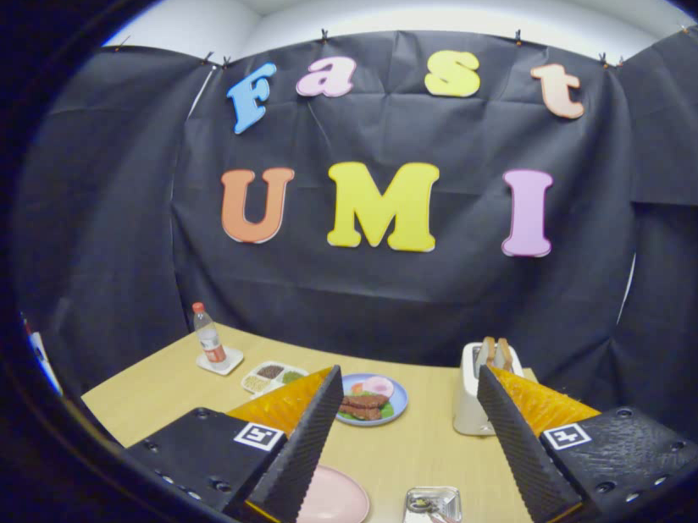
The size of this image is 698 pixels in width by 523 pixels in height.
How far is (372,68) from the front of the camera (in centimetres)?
74.3

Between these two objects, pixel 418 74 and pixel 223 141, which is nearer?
pixel 418 74

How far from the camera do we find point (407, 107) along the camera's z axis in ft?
2.413

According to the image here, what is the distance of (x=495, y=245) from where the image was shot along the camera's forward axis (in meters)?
0.700

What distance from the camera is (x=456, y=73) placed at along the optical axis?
665 mm

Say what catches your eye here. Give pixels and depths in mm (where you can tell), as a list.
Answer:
- small silvery metal cutlery holder (429, 503)
- wooden table (406, 451): 396 mm
- water bottle (208, 336)
- white toaster (468, 392): 397 mm
- white compartment tray (272, 376): 643 mm
- pink plate (334, 502)

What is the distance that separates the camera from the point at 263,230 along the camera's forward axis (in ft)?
3.081

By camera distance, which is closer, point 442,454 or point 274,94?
point 442,454

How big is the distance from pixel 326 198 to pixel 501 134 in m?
0.605

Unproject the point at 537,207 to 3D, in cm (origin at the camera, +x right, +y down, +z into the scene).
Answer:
(53.7, -18.2, 63.9)

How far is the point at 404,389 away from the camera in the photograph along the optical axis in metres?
0.572

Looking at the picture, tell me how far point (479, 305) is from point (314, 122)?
887 millimetres

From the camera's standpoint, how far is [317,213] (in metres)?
0.871

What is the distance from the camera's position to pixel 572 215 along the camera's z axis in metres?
0.606

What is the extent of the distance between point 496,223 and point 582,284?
1.204 feet

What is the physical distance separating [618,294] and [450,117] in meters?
0.887

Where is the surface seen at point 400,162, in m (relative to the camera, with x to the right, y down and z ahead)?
(0.145, -0.346, 0.773)

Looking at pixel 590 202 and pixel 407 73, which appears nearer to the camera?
pixel 590 202
